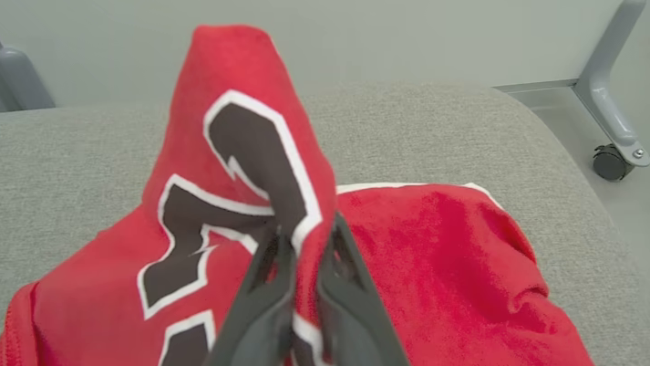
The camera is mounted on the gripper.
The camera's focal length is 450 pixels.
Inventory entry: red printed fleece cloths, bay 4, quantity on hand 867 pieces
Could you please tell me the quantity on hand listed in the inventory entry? 867 pieces
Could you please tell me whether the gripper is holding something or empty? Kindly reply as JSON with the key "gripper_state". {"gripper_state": "holding something"}
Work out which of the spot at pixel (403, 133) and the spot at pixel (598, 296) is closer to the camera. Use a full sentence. Comparing the spot at pixel (403, 133) and the spot at pixel (598, 296), the smaller distance from the camera belongs to the spot at pixel (598, 296).
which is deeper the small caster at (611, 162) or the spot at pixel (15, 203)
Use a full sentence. Between the small caster at (611, 162) and the spot at pixel (15, 203), the more distant from the lens is the small caster at (611, 162).
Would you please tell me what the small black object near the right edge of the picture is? It is a caster wheel attached to the foot of a grey leg.
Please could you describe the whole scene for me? A dark gripper is pinching a piece of red fabric with black and white markings, bunching it up over a grey textured surface. More of the red fabric lies spread to either side. Behind the surface are a pale background and parts of grey legs, one of which ends in a black wheel.
